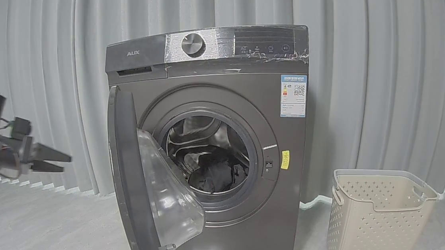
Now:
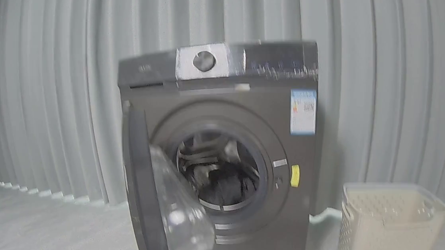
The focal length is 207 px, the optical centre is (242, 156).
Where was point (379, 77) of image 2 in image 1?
[369, 65]
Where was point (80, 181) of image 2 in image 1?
[70, 172]
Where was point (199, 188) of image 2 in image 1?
[189, 174]
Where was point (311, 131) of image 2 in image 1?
[301, 115]
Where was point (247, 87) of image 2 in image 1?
[237, 71]
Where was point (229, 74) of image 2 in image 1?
[219, 58]
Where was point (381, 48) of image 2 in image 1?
[372, 36]
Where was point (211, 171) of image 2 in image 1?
[201, 157]
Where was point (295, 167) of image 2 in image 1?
[285, 152]
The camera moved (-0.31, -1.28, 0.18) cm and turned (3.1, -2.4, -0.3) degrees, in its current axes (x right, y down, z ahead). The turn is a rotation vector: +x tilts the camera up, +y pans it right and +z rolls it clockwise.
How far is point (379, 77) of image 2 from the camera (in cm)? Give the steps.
In image 1: (369, 65)
Lens distortion: too large to triangulate
Depth ≈ 92.8 cm
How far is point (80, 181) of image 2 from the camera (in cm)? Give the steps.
In image 1: (70, 172)
Lens distortion: too large to triangulate
Depth ≈ 132.5 cm
